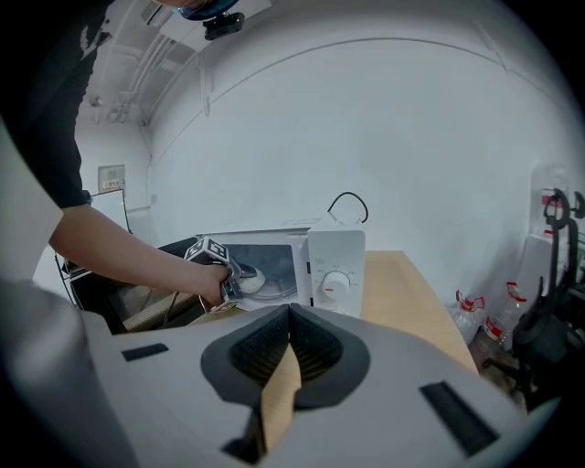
Nearer to camera: the point at (x=239, y=140), or the point at (x=303, y=127)? Answer in a sentence. -> That would be the point at (x=303, y=127).
Estimate depth: the point at (x=222, y=281). Tell me briefly. -> Around 10.3 in.
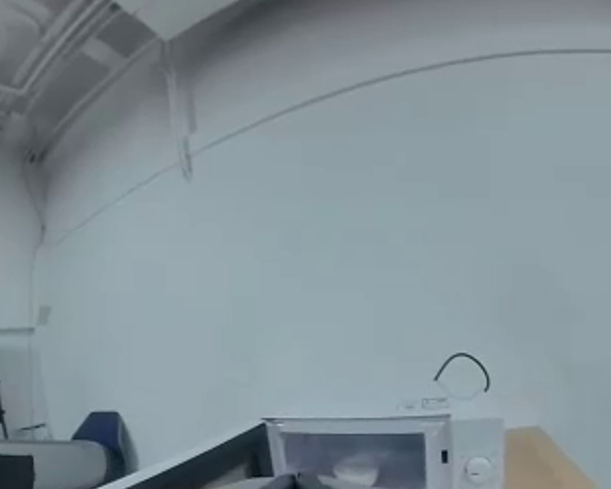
Nearer to camera: the point at (x=87, y=188), or the point at (x=186, y=137)? Answer in a sentence. -> That would be the point at (x=186, y=137).
Estimate depth: the point at (x=133, y=458). Tell me briefly. -> Around 47.9 in.
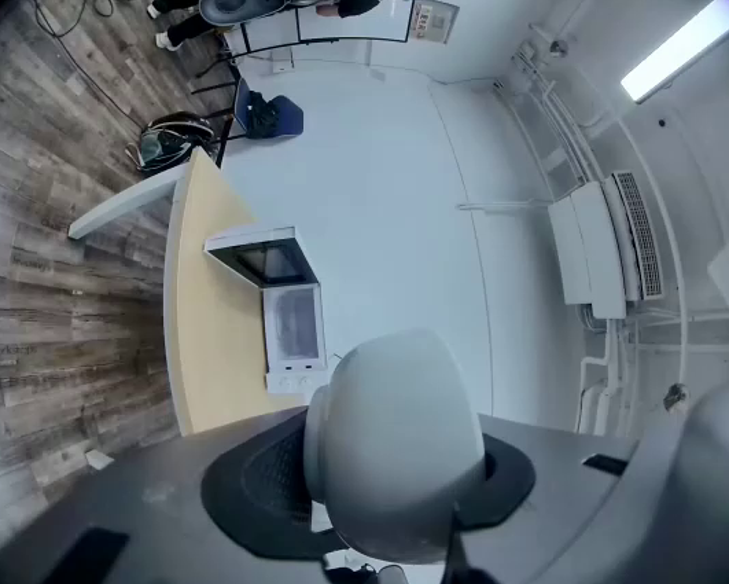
Nearer to camera: the point at (x=298, y=260), or the point at (x=485, y=188)? Answer in a sentence. -> That would be the point at (x=298, y=260).
Estimate depth: the point at (x=463, y=364). Tell me briefly. -> Around 52.0 in.
